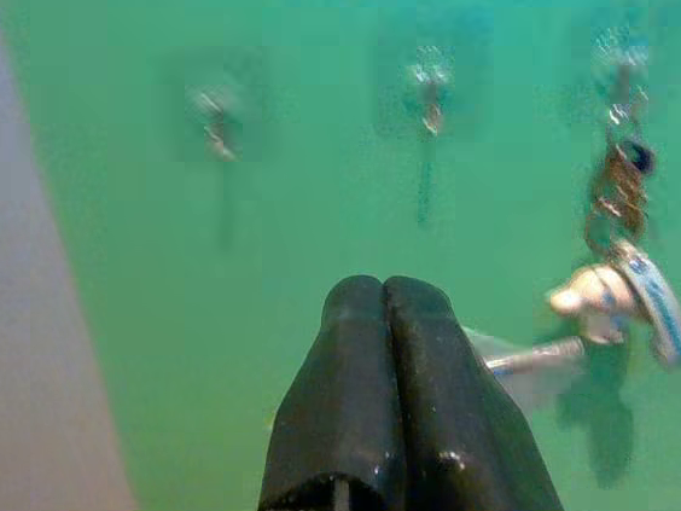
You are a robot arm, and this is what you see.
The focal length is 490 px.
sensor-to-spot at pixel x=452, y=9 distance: 223 mm
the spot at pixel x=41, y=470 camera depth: 360 mm
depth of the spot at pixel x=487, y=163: 248 mm
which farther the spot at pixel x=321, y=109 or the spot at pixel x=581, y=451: the spot at pixel x=581, y=451
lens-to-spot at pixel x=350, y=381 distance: 65 mm
